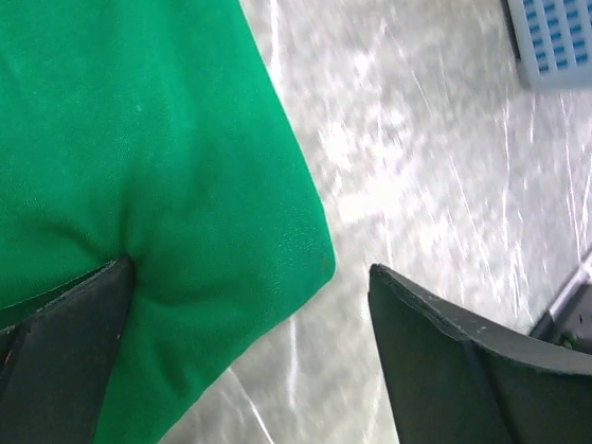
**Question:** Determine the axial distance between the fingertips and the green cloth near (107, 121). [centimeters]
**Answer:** ~3.9 cm.

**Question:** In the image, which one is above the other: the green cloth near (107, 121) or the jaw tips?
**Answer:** The green cloth near (107, 121).

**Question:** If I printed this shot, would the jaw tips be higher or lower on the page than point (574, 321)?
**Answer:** Higher.

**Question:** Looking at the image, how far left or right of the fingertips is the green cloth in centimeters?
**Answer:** Left: 5.1 cm.

